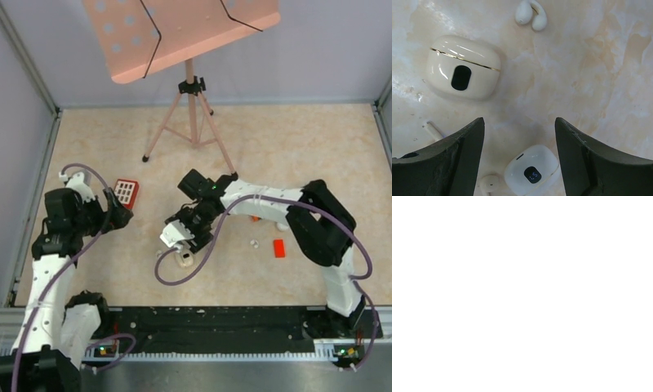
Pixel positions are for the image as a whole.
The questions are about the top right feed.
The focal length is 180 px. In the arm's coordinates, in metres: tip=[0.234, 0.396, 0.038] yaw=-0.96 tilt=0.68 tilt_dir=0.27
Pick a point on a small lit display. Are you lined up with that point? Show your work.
Small lit display: at (533, 172)
Spot straight below the gripper: (513, 115)
Gap right in the picture: about 0.012 m
Gap up in the picture: about -0.049 m
Picture right, in the arm's axes = (cos(yaw), sin(yaw)) = (cos(-0.96), sin(-0.96)) = (0.574, -0.819)
Picture up, in the arm's axes = (-sin(yaw), cos(yaw)) = (0.819, 0.574)
Move = gap right * picture right + gap up * picture up = 0.012 * (0.574, -0.819) + (-0.049) * (0.819, 0.574) = (-0.033, -0.038) m
Target = tip + move = (0.234, 0.396) + (-0.033, -0.038) = (0.201, 0.358) m
Length of the move = sqrt((-0.033)^2 + (-0.038)^2) = 0.050 m
Lined up (within 0.02 m)? 0.050 >= 0.02, so no
